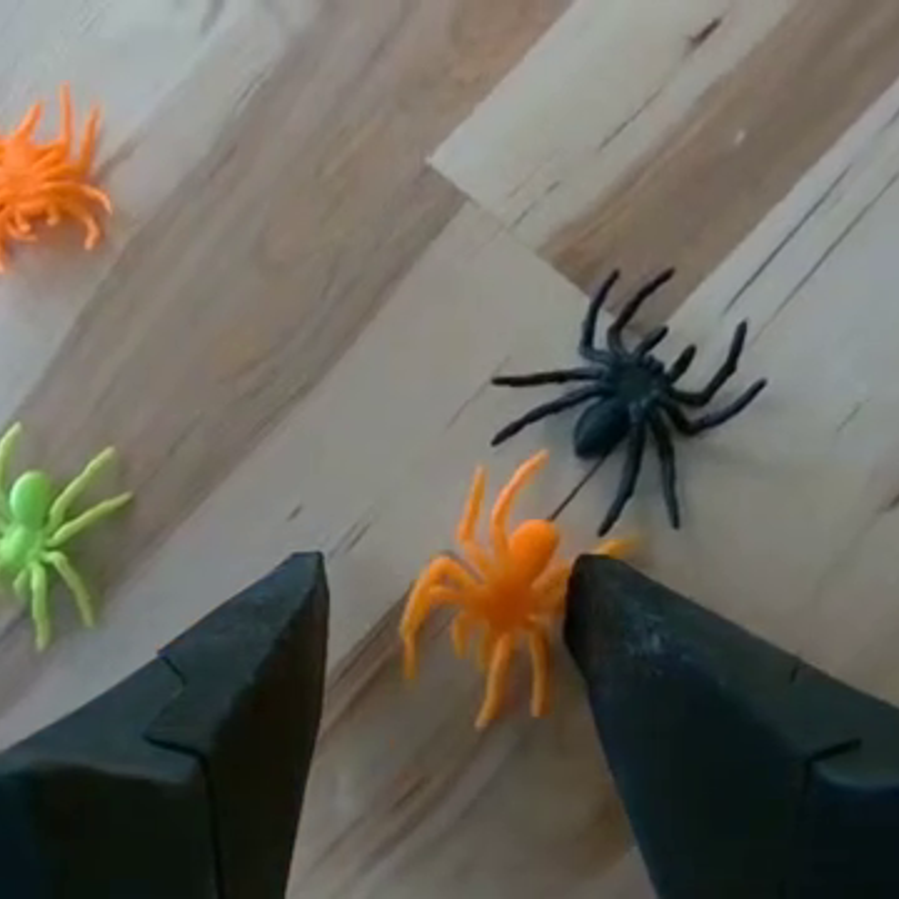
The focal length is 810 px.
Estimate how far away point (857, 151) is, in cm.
10.6
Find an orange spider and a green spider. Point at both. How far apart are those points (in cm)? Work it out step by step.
Orange spider: pixel (508, 585), depth ≈ 10.8 cm
Green spider: pixel (16, 545), depth ≈ 12.8 cm
Offset in the image plane ≈ 7.5 cm
Depth offset = 12.8 - 10.8 = 2.0 cm
Straight-line distance = √(offset in the image plane² + depth offset²) = √(7.5² + 2.0²) = 7.8 cm
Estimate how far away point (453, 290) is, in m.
0.12
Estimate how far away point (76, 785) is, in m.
0.04
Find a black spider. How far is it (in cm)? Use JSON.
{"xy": [643, 400], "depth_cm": 10.7}
